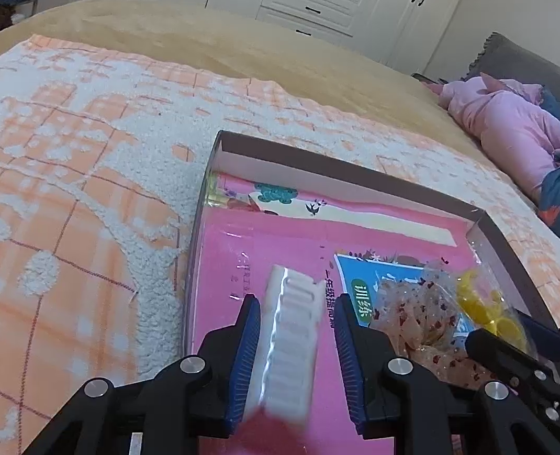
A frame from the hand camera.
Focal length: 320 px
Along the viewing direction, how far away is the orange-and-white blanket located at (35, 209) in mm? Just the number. 160
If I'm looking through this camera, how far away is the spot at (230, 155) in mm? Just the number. 248
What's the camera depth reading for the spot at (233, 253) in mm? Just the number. 201
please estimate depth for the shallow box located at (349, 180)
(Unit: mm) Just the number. 277
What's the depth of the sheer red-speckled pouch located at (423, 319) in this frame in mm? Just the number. 167
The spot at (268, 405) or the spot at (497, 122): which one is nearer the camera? spot at (268, 405)
